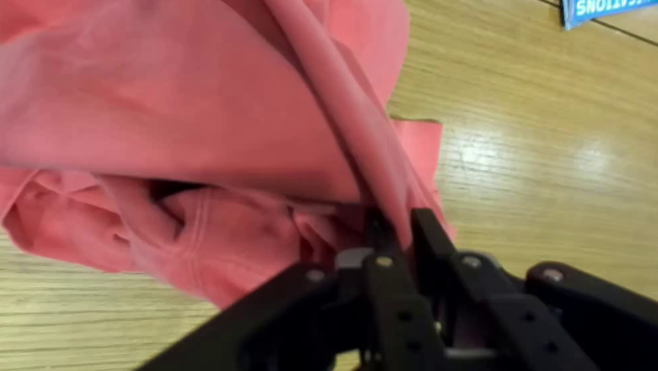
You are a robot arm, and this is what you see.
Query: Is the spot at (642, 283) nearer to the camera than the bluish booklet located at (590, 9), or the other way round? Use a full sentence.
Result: Weighing the bluish booklet located at (590, 9) against the spot at (642, 283) for camera distance, the nearer is the bluish booklet located at (590, 9).
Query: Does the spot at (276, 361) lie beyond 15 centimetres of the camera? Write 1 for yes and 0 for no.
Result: 0
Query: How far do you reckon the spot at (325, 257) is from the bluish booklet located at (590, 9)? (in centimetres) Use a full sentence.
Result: From the spot at (325, 257) to the bluish booklet located at (590, 9) it is 50.8 centimetres.
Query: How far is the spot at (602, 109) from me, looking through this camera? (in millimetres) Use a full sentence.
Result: Measured from the camera, the spot at (602, 109) is 622 millimetres away.
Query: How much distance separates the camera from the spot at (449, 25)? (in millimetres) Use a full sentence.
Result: The camera is separated from the spot at (449, 25) by 482 millimetres.
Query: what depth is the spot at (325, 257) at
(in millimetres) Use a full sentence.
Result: The estimated depth of the spot at (325, 257) from the camera is 185 millimetres.
